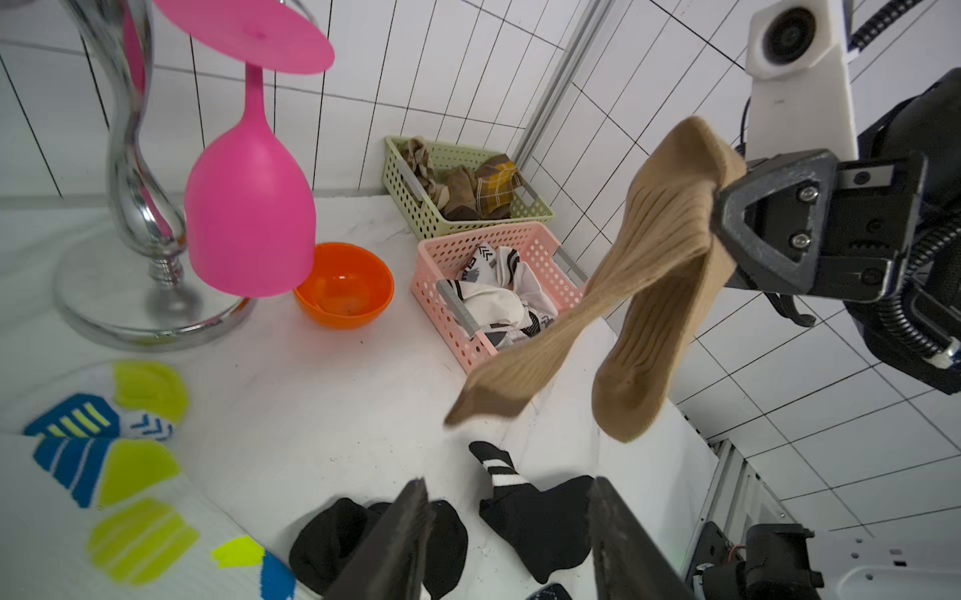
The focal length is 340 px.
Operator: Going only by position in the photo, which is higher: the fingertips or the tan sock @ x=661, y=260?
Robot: The tan sock @ x=661, y=260.
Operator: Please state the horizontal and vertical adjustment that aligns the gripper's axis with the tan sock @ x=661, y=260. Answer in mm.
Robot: 65 millimetres to the right, then 41 millimetres up.
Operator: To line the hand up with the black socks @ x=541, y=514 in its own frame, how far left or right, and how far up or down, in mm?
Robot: 48 millimetres to the right, then 270 millimetres down.
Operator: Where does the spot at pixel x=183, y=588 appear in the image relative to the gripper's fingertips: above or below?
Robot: Below.
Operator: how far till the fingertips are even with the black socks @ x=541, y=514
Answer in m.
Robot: 0.166 metres.
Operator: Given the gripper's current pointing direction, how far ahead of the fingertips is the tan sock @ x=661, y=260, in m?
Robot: 0.065 metres.
